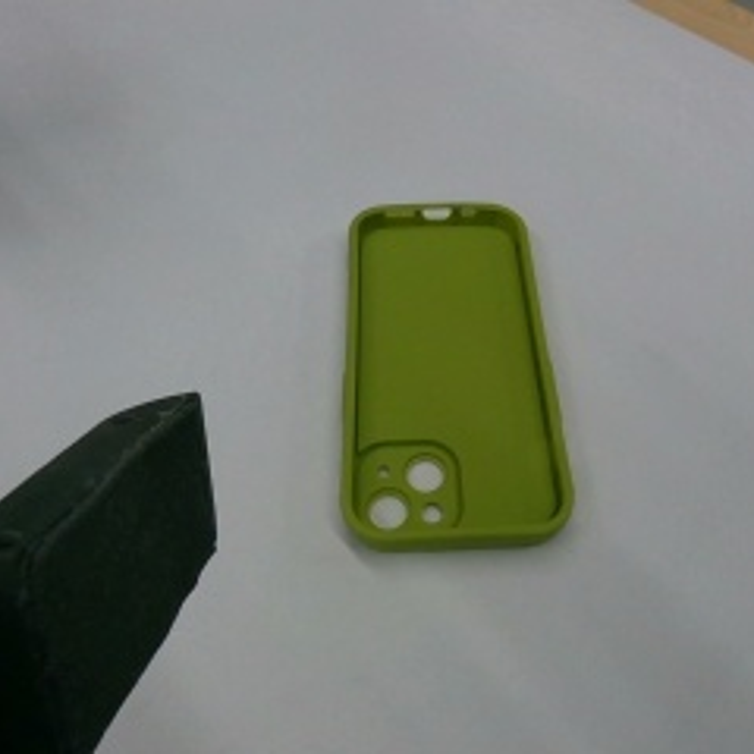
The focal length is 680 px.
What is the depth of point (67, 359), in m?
0.256
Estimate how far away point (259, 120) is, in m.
0.347
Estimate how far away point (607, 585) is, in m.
0.216
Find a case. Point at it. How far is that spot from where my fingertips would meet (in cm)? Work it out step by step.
Where the fingertips would meet: pixel (511, 415), depth: about 11.2 cm
Case: pixel (453, 378), depth: about 25.8 cm
Forward = object depth - fingertip depth = 25.8 - 11.2 = 14.6 cm
Right of the fingertips: about -1.0 cm
Down from the fingertips: about -0.5 cm
Total distance = sqrt(forward^2 + right^2 + down^2) = sqrt(14.6^2 + (-1.0)^2 + (-0.5)^2) = 14.6 cm
